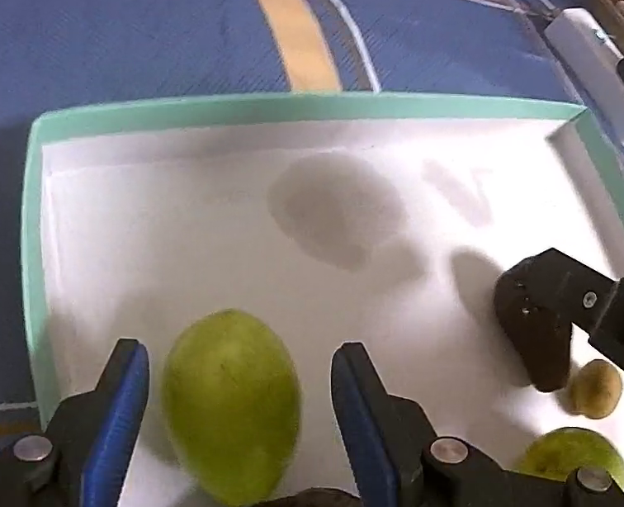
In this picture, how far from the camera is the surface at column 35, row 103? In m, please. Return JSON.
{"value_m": 0.164}
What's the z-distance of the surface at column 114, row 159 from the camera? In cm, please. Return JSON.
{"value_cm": 16.3}
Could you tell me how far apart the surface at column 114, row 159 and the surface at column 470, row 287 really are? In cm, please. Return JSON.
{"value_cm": 14.9}
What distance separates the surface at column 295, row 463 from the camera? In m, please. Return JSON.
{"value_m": 0.151}
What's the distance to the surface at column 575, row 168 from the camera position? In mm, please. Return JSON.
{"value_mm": 272}
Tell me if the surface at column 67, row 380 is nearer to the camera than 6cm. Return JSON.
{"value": false}
